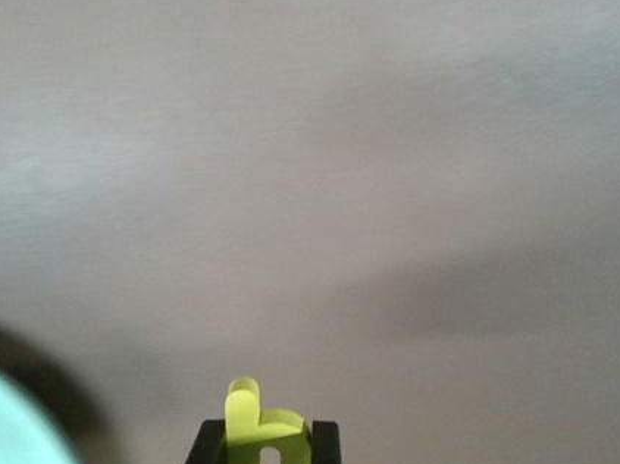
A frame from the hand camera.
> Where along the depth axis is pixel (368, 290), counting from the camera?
about 260 mm
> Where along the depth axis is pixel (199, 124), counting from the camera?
about 248 mm
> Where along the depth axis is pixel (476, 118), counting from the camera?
about 247 mm
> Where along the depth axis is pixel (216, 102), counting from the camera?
about 247 mm
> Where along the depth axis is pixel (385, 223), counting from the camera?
about 255 mm
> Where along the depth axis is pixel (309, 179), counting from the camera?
about 252 mm
